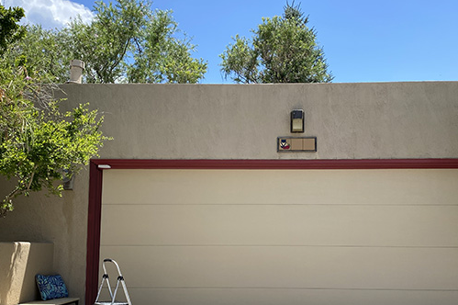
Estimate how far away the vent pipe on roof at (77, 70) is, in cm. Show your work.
Endpoints: (78, 59), (74, 83)
Real span ≈ 35.3 cm
Span in pixels = sqrt((78 - 74)^2 + (83 - 59)^2) = 24 px
Focal length ≈ 470 px
Distance = focal length * real span / span in pixels = 470 * 35.3 / 24 = 691.3 cm
